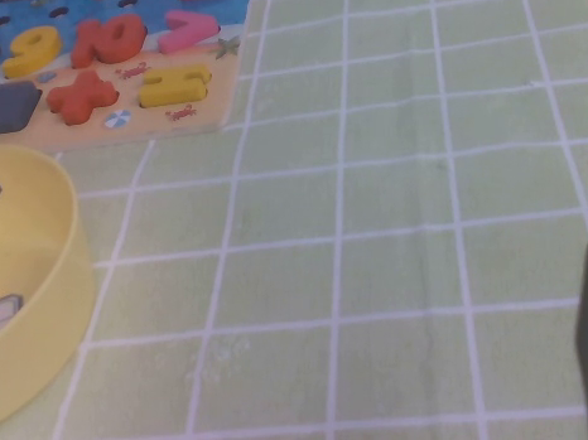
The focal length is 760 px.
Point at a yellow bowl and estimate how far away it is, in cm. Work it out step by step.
Location: (18, 243)
Edge pixels: (22, 148), (22, 405)
Span in the image = 405 - 148 = 257 px
Physical span ~ 10.9 cm
Depth = focal length * physical span / span in the image = 760 * 10.9 / 257 = 32.2 cm
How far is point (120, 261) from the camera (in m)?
0.33
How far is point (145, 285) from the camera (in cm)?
32.0
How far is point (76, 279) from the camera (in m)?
0.30
